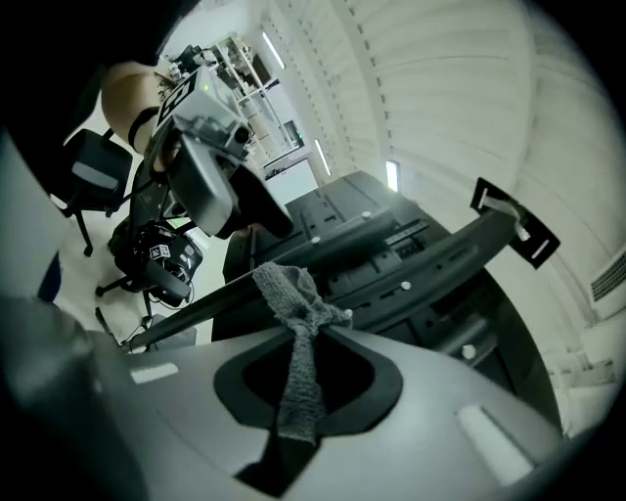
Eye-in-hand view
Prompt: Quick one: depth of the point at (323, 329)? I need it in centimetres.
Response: 9.6 cm

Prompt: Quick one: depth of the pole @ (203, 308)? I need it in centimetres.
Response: 25.9 cm

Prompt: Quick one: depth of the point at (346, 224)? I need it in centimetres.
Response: 23.8 cm

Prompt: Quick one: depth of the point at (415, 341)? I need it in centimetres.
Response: 14.5 cm

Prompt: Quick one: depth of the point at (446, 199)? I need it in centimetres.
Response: 134.7 cm

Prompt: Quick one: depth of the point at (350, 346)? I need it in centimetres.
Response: 7.1 cm

